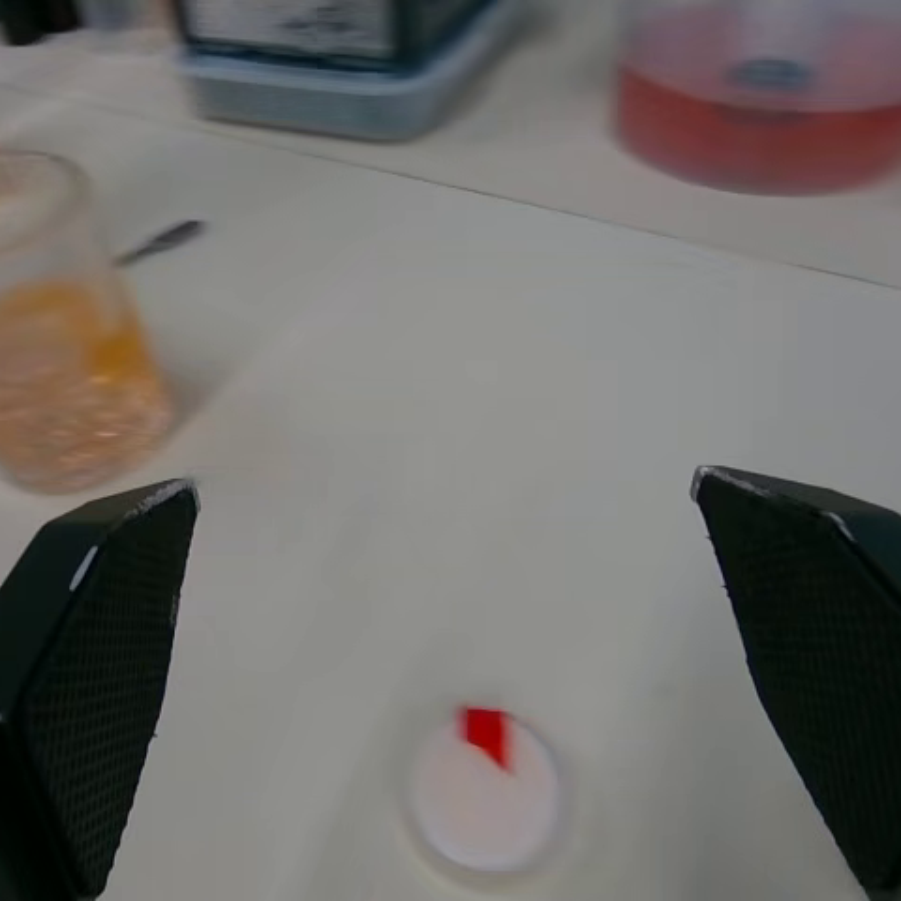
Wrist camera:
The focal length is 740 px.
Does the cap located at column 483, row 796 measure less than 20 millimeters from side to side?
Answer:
Nope
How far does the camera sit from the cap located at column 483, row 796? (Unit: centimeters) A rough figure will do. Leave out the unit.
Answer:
18
